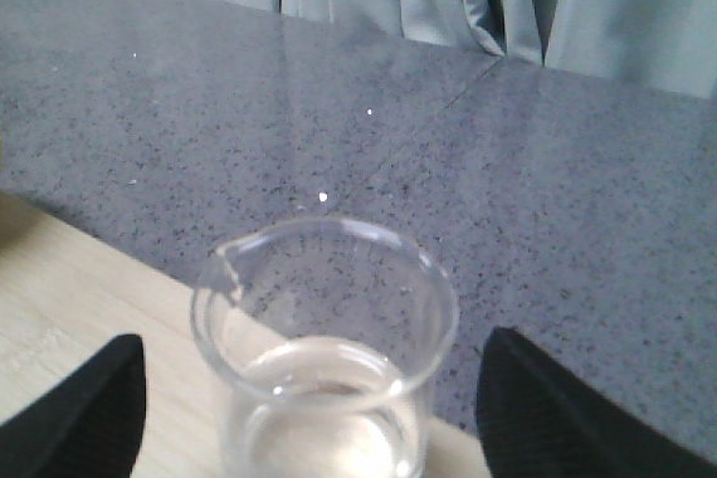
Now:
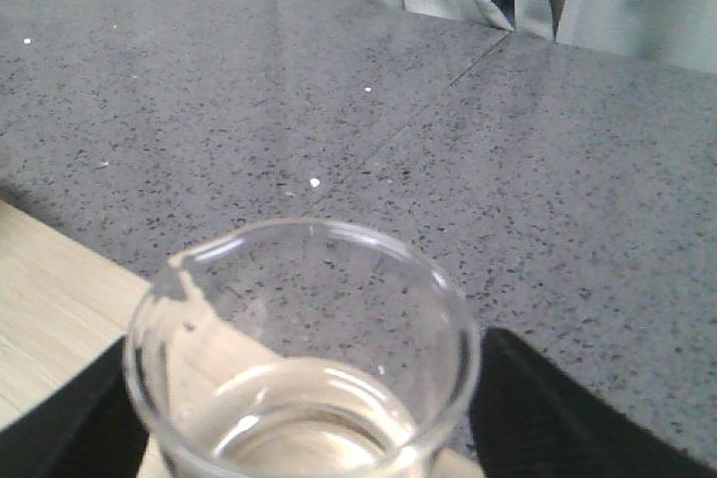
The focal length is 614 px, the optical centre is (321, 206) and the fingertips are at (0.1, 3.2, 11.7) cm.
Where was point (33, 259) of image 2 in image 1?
[79, 264]
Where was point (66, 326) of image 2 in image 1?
[111, 320]
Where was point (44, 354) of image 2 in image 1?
[95, 343]
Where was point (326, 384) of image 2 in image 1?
[338, 356]
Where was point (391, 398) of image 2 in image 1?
[390, 367]
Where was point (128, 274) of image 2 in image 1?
[163, 276]
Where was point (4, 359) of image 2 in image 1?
[60, 348]
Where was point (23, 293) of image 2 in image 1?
[72, 293]
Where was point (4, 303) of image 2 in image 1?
[57, 302]
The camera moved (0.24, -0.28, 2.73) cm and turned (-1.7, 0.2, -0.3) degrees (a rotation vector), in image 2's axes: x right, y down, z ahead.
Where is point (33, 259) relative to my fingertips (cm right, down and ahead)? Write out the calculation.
In image 1: (79, 264)
Lens distortion: small
Without the rotation = (79, 264) rotated by (1.7, -0.2, 0.3) degrees = (77, 244)
Parallax in x = 77 - 33 = 44 px
Pixels from centre = 77 - 321 = -244 px
Depth = (focal length * move right - pixels from centre * move ahead) / parallax = (614 * 0.24 - (-244) * 2.73) / 44 = (147.36 - (-666.12)) / 44 = 813.48 / 44 = 18.5 cm
Right of the camera = (x - centre x) * depth / focal length = (33 - 321) * 18.5 / 614 = -8.7 cm
Down from the camera = (y - centre y) * depth / focal length = (259 - 206) * 18.5 / 614 = 1.6 cm
From the fingertips = (right, down, depth) - fingertips = (-8.7, 1.6, 18.5) - (0.1, 3.2, 11.7) = (-8.8, -1.6, 6.8) cm
Between the fingers? no
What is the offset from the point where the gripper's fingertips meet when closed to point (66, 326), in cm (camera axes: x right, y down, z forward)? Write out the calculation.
In image 1: (111, 320)
Lens distortion: small
Without the rotation = (111, 320) rotated by (1.7, -0.2, 0.3) degrees = (109, 300)
Parallax in x = 109 - 66 = 43 px
Pixels from centre = 109 - 321 = -212 px
Depth = (focal length * move right - pixels from centre * move ahead) / parallax = (614 * 0.24 - (-212) * 2.73) / 43 = (147.36 - (-578.76)) / 43 = 726.12 / 43 = 16.9 cm
Right of the camera = (x - centre x) * depth / focal length = (66 - 321) * 16.9 / 614 = -7.0 cm
Down from the camera = (y - centre y) * depth / focal length = (326 - 206) * 16.9 / 614 = 3.3 cm
From the fingertips = (right, down, depth) - fingertips = (-7.0, 3.3, 16.9) - (0.1, 3.2, 11.7) = (-7.1, 0.1, 5.2) cm
Between the fingers? no
